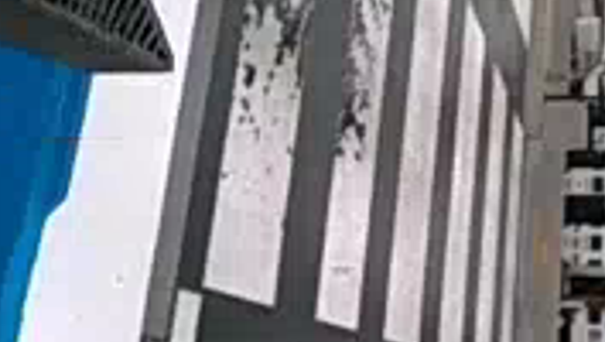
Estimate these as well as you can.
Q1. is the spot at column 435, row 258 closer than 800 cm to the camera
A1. yep

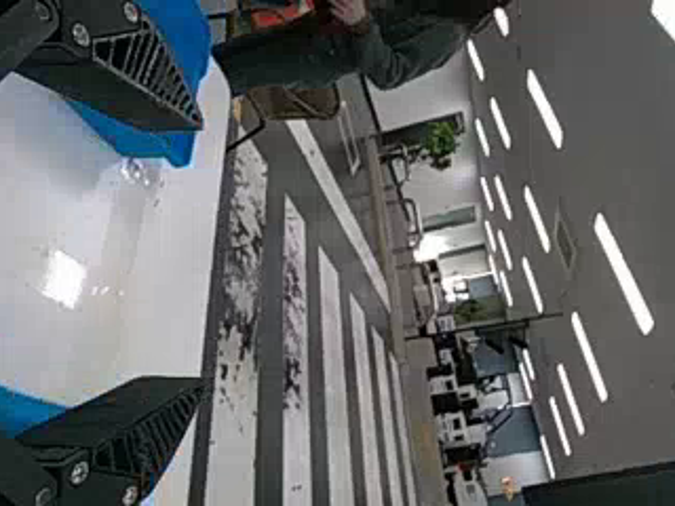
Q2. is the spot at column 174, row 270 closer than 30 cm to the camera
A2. nope

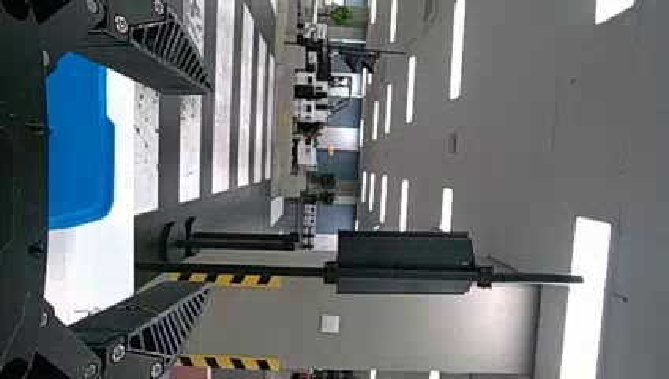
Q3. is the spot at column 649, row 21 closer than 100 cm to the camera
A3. nope

